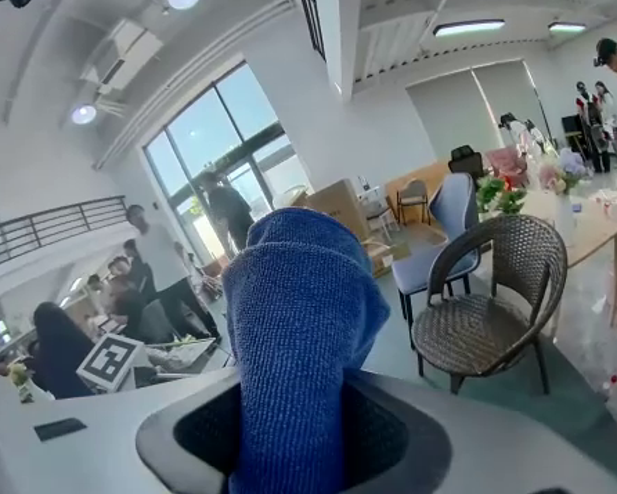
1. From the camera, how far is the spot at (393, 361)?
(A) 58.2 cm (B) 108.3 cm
B
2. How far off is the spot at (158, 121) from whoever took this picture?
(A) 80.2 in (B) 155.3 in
B
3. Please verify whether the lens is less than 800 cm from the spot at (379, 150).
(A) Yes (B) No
A
